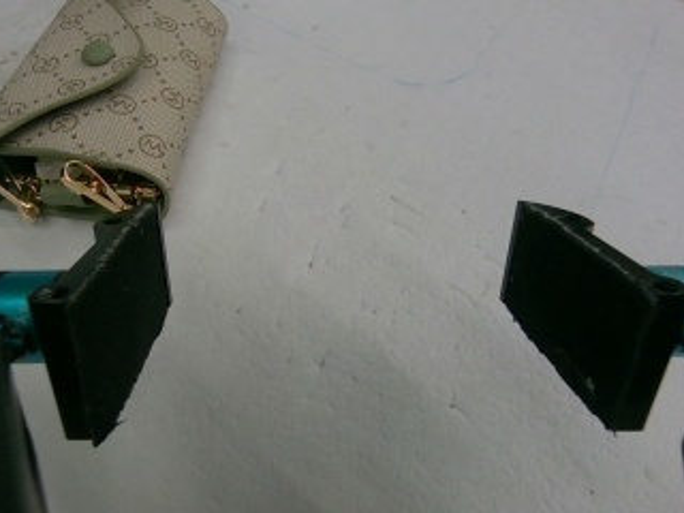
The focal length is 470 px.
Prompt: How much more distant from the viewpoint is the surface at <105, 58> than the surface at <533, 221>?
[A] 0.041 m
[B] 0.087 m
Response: A

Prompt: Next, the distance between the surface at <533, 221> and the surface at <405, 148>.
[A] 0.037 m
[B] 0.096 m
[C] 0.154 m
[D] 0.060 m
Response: B

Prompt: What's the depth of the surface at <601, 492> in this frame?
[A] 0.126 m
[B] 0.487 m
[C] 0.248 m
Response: A

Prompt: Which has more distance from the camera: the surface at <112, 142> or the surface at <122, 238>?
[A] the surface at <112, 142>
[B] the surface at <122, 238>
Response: A

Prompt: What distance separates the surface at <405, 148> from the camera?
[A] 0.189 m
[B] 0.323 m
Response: A

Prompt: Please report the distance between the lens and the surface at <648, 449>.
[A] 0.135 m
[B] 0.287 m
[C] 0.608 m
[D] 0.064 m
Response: A

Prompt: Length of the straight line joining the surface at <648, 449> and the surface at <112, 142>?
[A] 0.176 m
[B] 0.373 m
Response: A

